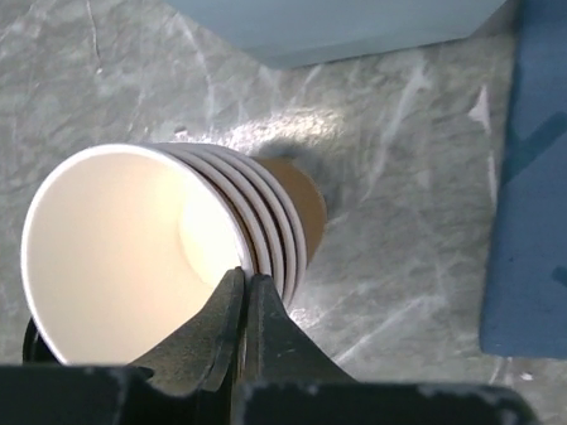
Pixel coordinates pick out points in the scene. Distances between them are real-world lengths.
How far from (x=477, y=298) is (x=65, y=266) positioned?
0.231m

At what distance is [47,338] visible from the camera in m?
0.169

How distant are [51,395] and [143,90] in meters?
0.301

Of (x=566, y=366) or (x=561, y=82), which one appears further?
(x=566, y=366)

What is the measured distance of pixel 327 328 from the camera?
1.030 feet

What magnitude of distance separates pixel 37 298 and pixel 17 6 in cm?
23.7

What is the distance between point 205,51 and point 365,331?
0.199 meters

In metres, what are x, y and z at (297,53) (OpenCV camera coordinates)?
(0.007, -0.078, 0.246)

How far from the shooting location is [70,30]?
1.026ft

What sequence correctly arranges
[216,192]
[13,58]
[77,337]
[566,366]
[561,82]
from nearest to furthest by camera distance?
1. [216,192]
2. [77,337]
3. [561,82]
4. [566,366]
5. [13,58]

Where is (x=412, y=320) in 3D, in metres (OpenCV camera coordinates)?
(0.079, 0.067, 0.304)

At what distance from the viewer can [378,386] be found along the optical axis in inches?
1.30

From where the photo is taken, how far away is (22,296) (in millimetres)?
349

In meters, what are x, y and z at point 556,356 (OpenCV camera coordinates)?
(0.156, 0.082, 0.282)

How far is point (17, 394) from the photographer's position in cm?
3.2

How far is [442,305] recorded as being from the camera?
0.299 meters

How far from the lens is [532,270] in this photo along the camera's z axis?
0.903 ft

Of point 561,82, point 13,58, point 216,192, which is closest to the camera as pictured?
point 216,192

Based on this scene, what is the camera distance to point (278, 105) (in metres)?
0.298

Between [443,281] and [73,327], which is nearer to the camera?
[73,327]

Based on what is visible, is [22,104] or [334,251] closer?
[334,251]

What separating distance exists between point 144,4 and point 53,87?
3.22 inches

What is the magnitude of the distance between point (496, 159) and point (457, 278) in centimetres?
7.2
